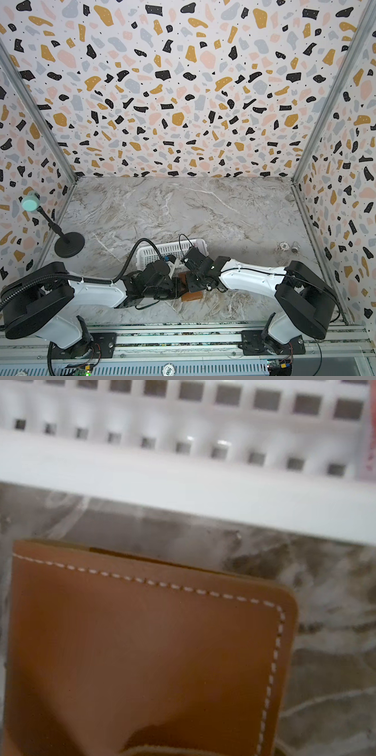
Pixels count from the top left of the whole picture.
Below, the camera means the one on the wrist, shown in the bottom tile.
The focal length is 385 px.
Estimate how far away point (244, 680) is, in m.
0.088
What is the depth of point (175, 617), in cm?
9.1
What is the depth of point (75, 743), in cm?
10.3
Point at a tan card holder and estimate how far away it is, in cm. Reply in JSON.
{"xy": [140, 654], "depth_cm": 9.5}
